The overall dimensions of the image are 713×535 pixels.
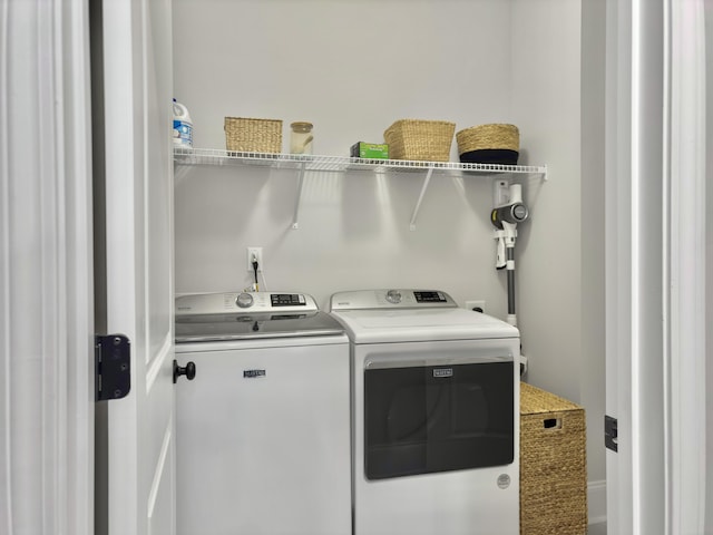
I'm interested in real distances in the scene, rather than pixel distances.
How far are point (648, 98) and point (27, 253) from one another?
78cm

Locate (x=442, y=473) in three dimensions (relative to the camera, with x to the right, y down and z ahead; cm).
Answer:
(33, 78, 181)

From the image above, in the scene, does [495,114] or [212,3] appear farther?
[495,114]

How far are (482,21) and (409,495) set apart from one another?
96.0 inches

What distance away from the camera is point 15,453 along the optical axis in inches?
20.7

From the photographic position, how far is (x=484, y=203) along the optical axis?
2652 mm

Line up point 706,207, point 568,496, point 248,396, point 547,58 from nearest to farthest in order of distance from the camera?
point 706,207 → point 248,396 → point 568,496 → point 547,58

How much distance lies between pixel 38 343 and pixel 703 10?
876 mm

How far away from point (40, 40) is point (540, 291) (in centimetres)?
234

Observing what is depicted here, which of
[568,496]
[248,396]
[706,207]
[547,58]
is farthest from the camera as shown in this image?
[547,58]

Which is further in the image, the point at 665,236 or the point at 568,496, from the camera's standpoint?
the point at 568,496

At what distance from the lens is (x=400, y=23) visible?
2529 mm

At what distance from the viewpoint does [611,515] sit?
703 mm

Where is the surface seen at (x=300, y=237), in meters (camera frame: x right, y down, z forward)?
(-0.28, -0.15, 2.38)

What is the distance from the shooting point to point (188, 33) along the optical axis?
2227 mm

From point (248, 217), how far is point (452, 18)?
1.56 m

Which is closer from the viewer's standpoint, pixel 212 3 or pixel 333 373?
pixel 333 373

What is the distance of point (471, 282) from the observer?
104 inches

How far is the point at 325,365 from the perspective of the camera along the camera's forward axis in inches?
68.2

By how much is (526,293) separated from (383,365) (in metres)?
1.17

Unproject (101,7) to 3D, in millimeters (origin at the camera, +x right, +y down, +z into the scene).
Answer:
(-351, -359, 657)

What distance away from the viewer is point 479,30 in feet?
8.70

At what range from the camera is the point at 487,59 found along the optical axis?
2.67 meters
